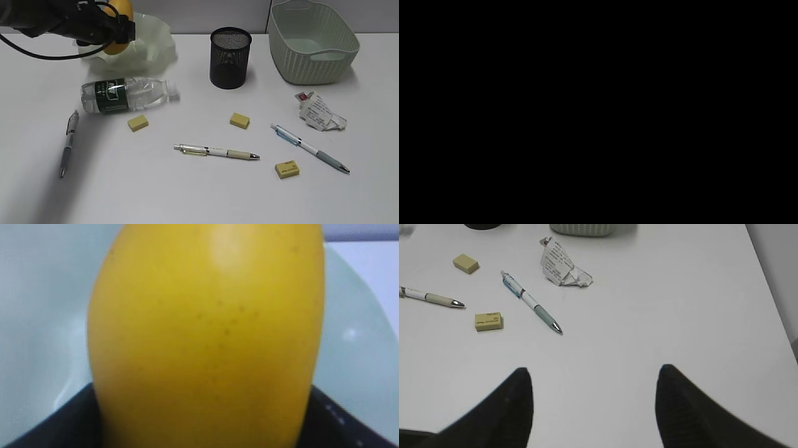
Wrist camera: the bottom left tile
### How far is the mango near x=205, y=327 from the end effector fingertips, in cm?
5.4

